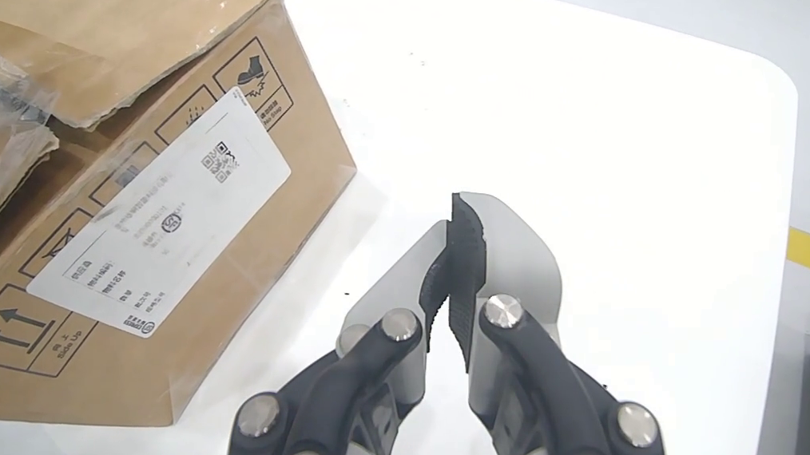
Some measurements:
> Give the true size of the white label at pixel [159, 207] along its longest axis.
129 millimeters
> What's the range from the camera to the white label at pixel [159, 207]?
187 millimeters
